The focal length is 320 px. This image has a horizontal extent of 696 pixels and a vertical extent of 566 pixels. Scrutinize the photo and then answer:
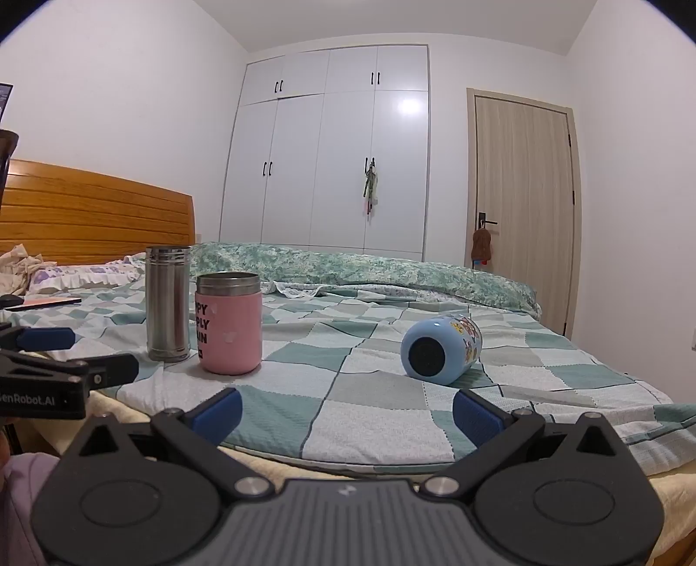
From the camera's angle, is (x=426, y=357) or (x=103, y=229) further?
(x=103, y=229)

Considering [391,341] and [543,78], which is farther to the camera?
[543,78]

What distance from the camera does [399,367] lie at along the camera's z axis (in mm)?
426

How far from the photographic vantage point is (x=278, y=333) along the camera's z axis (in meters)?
0.574

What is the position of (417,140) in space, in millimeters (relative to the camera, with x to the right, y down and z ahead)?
(504, -1289, 2144)

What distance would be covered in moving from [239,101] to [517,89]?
8.036 feet

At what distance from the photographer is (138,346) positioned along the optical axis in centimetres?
38.8

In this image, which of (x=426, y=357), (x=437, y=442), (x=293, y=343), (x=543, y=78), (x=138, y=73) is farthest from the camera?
(x=543, y=78)

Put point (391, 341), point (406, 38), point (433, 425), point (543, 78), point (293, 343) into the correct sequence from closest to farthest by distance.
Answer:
point (433, 425) < point (293, 343) < point (391, 341) < point (543, 78) < point (406, 38)

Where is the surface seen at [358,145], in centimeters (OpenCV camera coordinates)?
(6.3, -128.7, 224.8)

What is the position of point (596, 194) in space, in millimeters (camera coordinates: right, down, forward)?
(1763, -848, 1705)

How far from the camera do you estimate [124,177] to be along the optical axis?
1491mm

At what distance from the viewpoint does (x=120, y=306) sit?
0.692 m

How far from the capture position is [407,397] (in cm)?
32.2

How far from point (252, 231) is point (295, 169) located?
62.5 centimetres

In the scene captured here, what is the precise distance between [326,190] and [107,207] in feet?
5.168

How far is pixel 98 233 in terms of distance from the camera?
1315 millimetres

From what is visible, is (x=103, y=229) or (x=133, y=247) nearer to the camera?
(x=103, y=229)

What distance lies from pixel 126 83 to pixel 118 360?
2192mm

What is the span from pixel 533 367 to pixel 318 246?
7.049 feet

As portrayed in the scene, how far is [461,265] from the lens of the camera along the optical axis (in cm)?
220.1

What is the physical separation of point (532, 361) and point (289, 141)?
2559 mm

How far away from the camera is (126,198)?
4.862ft
